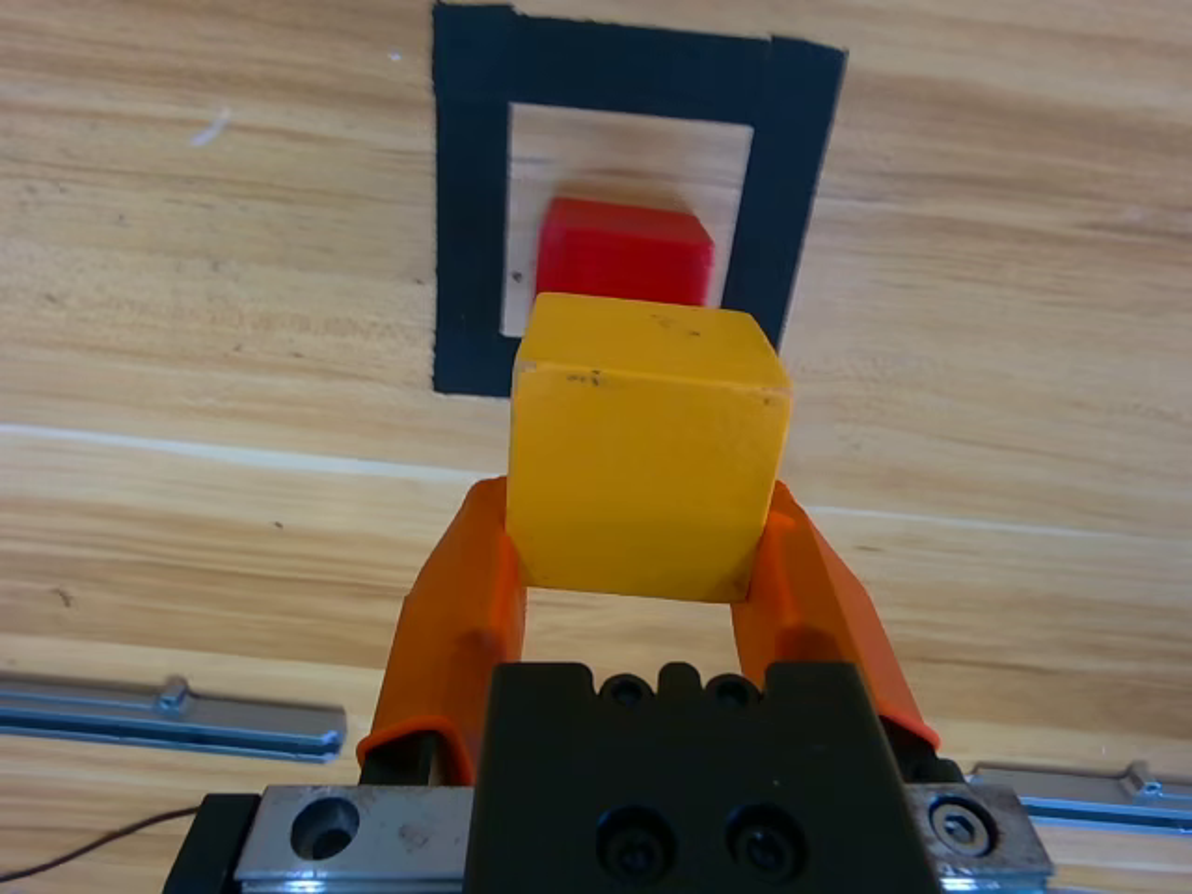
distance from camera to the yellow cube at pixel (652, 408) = 0.113 meters
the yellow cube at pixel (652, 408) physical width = 0.043 meters
